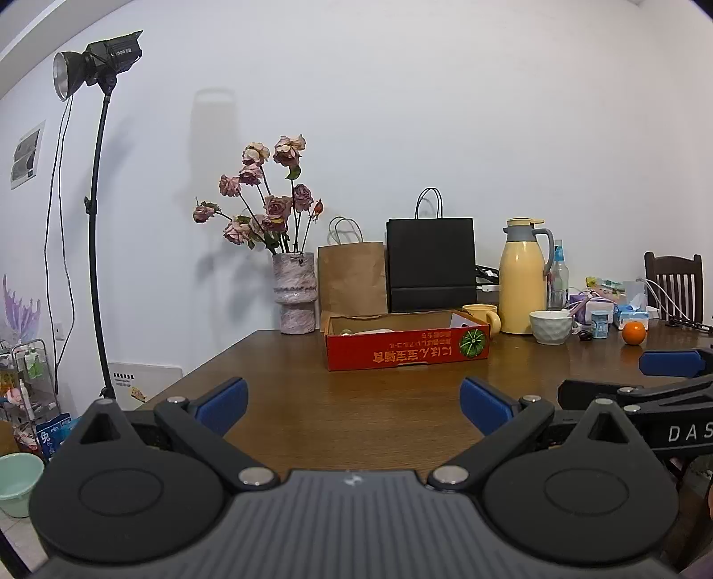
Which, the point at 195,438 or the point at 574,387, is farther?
the point at 574,387

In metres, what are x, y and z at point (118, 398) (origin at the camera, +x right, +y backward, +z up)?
(-1.046, -1.151, -0.449)

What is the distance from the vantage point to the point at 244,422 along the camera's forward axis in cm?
40.8

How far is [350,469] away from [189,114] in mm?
1292

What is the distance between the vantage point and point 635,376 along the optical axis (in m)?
0.418

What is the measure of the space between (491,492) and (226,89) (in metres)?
1.355

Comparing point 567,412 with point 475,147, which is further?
point 475,147

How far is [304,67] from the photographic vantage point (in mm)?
986

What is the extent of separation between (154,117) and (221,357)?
104.8cm

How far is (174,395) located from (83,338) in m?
1.132

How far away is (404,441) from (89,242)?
979mm

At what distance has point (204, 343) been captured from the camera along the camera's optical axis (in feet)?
3.630

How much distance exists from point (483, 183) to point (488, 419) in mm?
1054

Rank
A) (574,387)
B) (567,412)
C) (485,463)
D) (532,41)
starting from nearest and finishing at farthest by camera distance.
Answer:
1. (485,463)
2. (567,412)
3. (574,387)
4. (532,41)

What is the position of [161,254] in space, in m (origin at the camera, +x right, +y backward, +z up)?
(-0.717, -1.081, 0.159)

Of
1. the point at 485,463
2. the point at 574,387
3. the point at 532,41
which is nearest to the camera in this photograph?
the point at 485,463

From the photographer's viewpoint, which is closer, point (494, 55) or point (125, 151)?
point (494, 55)

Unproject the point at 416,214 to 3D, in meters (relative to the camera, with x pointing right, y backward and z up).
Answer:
(0.196, -1.022, 0.264)

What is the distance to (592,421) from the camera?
0.070 metres

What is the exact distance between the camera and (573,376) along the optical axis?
0.475m

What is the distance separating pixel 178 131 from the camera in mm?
1030

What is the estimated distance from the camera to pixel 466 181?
3.291 ft

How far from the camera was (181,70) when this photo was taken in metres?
1.000
